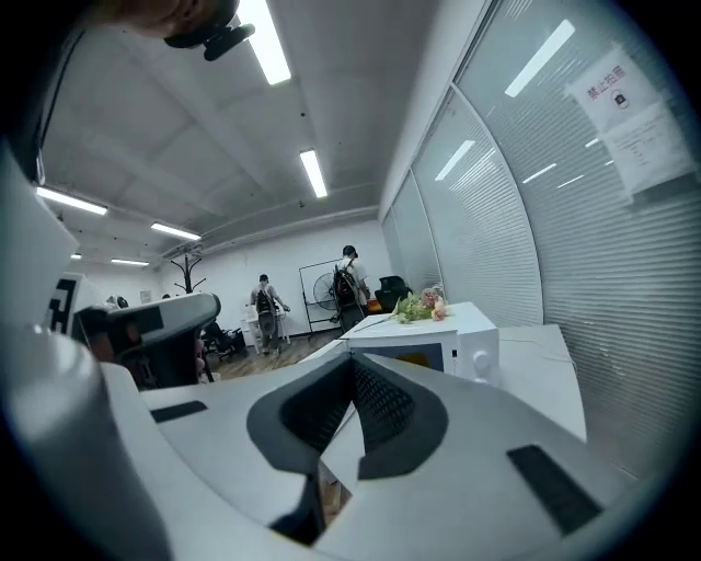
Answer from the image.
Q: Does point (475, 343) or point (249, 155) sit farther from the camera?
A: point (249, 155)
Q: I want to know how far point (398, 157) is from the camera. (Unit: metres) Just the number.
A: 2.10
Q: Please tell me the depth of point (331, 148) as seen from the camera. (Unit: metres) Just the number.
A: 2.87
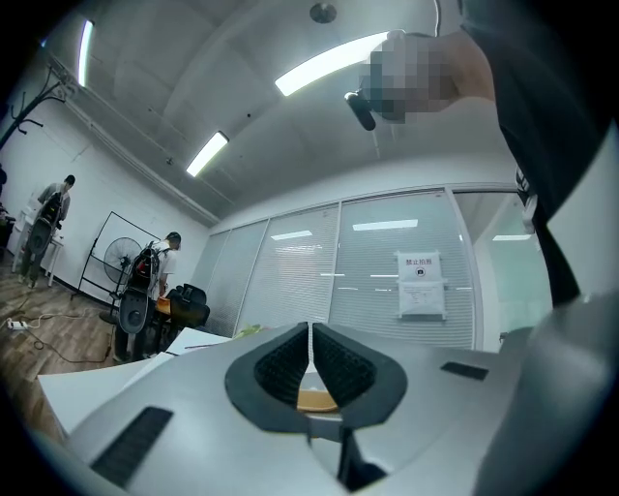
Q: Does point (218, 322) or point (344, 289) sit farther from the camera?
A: point (218, 322)
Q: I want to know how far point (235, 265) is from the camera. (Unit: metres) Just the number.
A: 2.28
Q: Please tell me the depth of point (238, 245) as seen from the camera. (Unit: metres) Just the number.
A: 2.50
